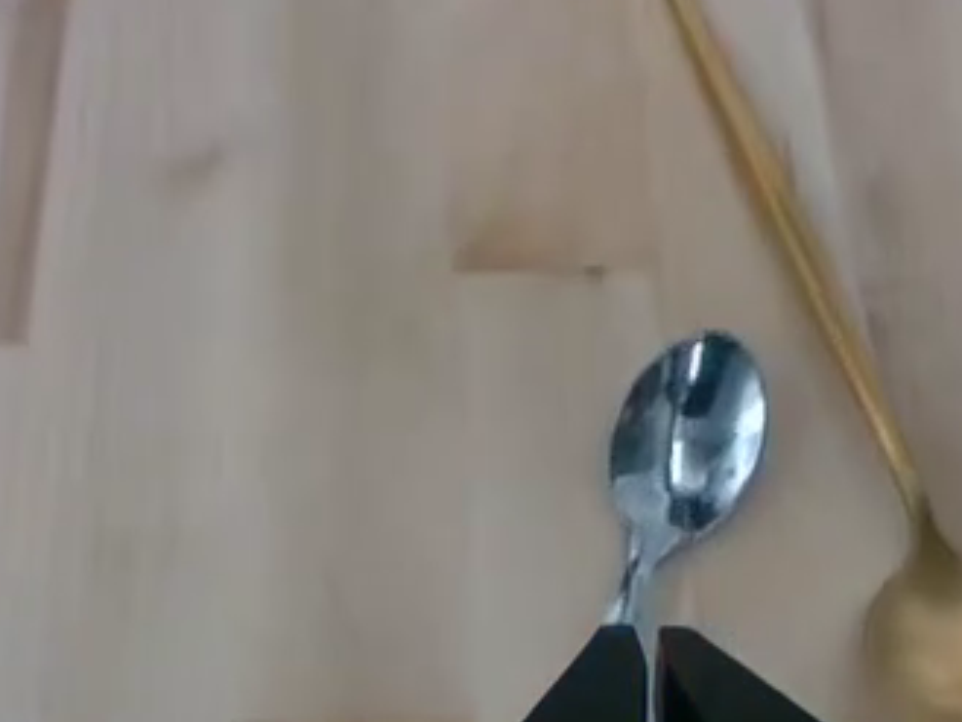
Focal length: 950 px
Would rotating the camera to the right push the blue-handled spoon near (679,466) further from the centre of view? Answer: No.
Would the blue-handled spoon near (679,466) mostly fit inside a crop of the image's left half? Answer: No.
